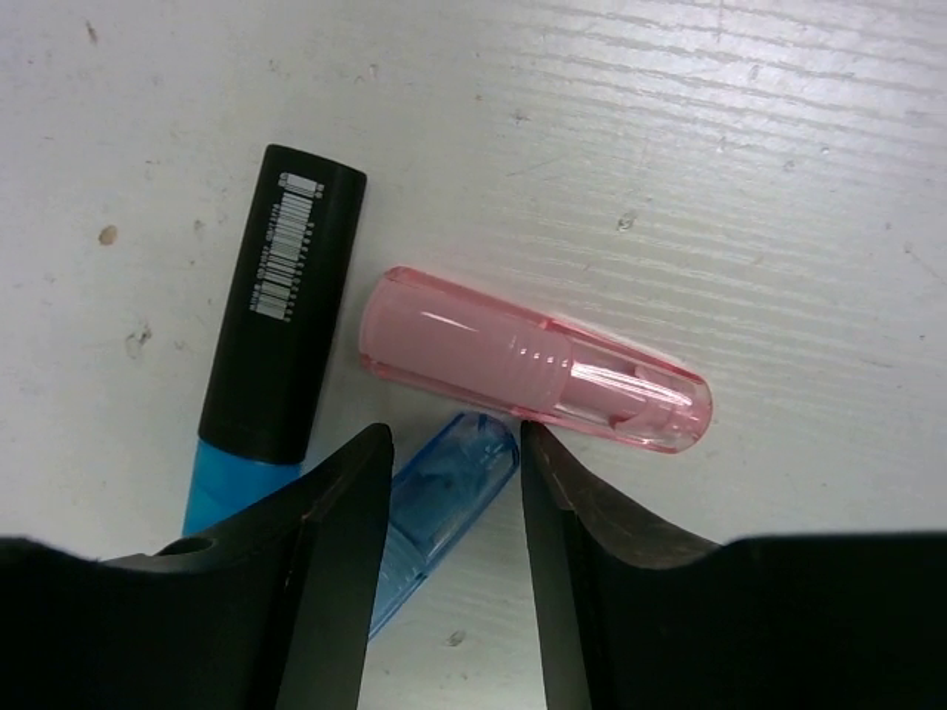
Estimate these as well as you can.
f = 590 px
1. Looking from the camera, should the label 'the blue cap at (452, 479) is on the right of the marker at (284, 299)' be rejected?
No
2. If pixels are streamed from the bottom row upward, does the blue cap at (452, 479) arrive before the marker at (284, 299)?
Yes
3. If this image were projected onto a thin screen and watched from behind the screen, would the bright pink cap at (438, 336) appear to the left or right of the marker at (284, 299)?
Left
4. If this photo were flipped upside down, would the marker at (284, 299) appear above the blue cap at (452, 479)?
No
